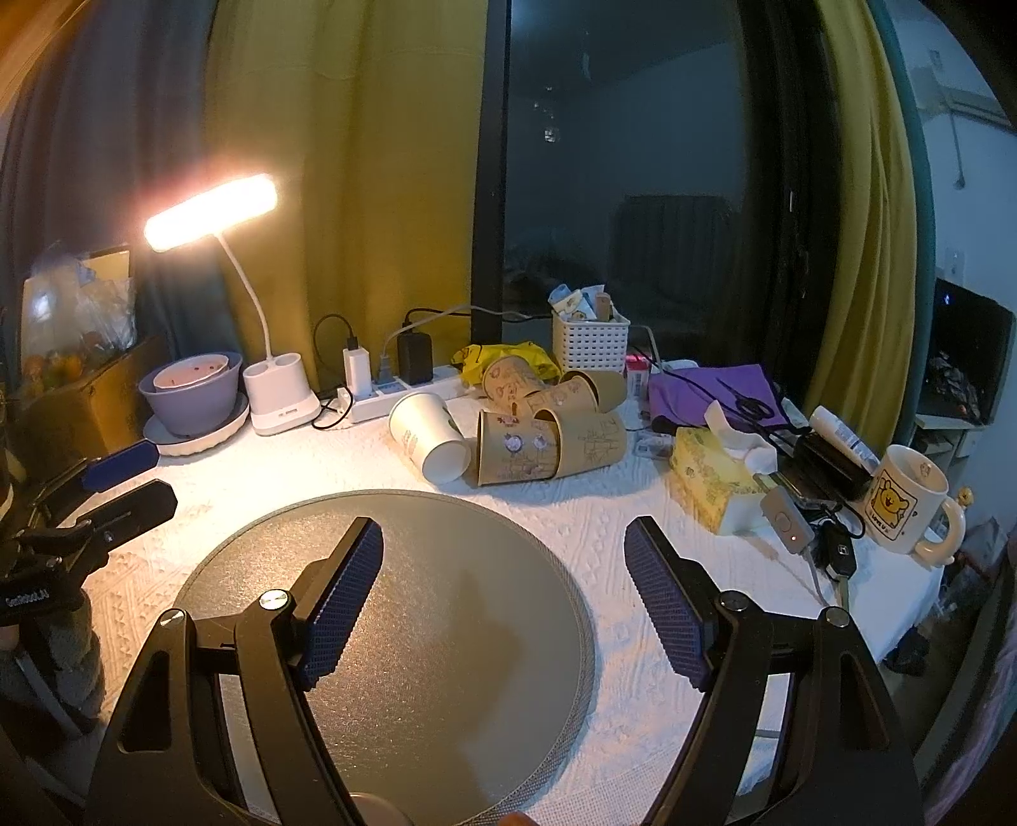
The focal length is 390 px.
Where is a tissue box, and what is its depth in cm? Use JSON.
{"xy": [717, 483], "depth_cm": 30.0}
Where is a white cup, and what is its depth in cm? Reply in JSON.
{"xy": [429, 436], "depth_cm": 35.3}
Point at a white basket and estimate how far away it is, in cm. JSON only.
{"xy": [590, 340], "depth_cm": 51.0}
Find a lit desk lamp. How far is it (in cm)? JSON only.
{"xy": [213, 213], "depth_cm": 26.4}
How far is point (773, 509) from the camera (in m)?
0.257
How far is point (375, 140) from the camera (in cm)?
37.8
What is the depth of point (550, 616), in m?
0.233
